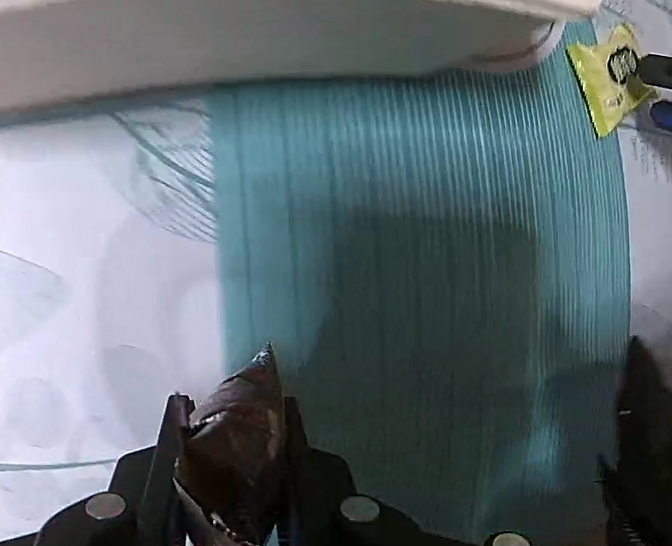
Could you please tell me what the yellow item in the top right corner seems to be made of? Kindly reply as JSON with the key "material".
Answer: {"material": "plastic film"}
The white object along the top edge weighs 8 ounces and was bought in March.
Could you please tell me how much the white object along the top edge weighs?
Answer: 8 ounces
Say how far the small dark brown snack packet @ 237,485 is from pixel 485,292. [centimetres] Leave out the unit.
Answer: 13.8
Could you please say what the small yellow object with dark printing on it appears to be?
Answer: A small wrapped packet
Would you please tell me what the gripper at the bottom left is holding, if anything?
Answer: A dark brown wrapped packet
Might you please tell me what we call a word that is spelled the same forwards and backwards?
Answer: A palindrome
